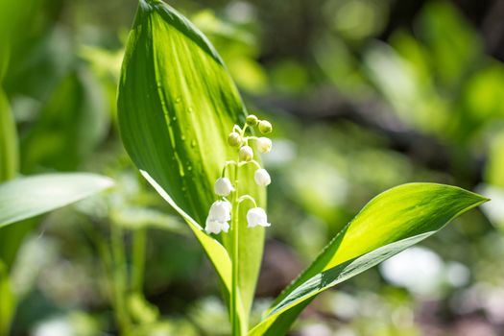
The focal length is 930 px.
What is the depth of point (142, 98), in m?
0.280
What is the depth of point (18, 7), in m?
0.385
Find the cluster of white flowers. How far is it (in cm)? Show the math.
Location: (228, 187)
Endpoints: (226, 231), (258, 119)
Size in pixels = √((258 - 226)² + (231 - 119)²) = 116 px
True size ≈ 3.3 cm
Depth = focal length × true size / size in pixels = 930 × 3.3 / 116 = 26.5 cm
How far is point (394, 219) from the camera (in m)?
0.266
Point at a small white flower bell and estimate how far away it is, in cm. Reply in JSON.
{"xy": [219, 217], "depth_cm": 26.1}
